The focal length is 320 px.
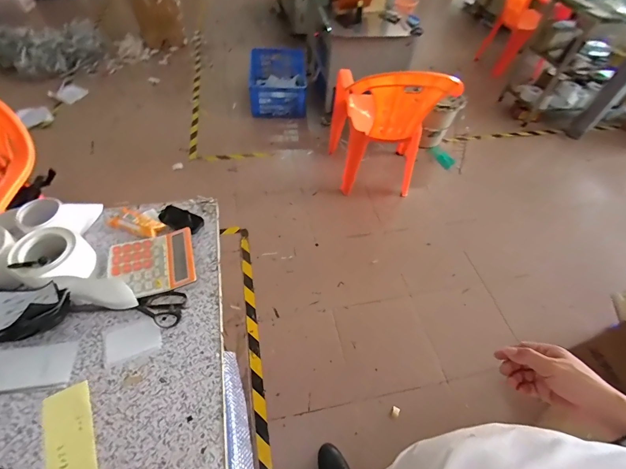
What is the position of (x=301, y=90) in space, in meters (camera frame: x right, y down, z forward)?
(-0.073, -0.969, 2.121)

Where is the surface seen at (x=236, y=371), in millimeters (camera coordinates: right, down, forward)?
(-258, 466, 1069)

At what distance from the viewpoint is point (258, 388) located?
121.7 centimetres

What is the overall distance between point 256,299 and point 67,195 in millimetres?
1275

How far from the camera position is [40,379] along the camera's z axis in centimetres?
56.4

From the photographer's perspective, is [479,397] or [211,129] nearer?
[479,397]

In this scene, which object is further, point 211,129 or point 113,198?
point 211,129

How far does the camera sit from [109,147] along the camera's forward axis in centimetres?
206.0

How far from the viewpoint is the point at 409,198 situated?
1850 millimetres

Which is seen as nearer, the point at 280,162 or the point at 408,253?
the point at 408,253

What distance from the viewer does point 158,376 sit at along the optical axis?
57.8cm

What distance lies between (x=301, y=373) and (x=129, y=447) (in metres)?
0.82

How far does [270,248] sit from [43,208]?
1019 mm

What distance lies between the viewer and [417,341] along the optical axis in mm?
1342

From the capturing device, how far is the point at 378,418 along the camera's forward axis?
3.904 feet

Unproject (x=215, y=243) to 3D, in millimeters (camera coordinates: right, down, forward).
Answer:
(-234, 21, 761)

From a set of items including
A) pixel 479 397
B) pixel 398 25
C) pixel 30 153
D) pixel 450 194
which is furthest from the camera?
pixel 398 25

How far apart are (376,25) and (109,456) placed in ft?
8.17

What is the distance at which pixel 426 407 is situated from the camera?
47.77 inches

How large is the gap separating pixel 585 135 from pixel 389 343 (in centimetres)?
202.3

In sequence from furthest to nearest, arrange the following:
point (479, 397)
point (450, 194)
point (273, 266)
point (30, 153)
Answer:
1. point (450, 194)
2. point (273, 266)
3. point (479, 397)
4. point (30, 153)

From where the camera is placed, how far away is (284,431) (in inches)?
44.91

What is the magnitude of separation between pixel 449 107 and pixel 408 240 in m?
0.94
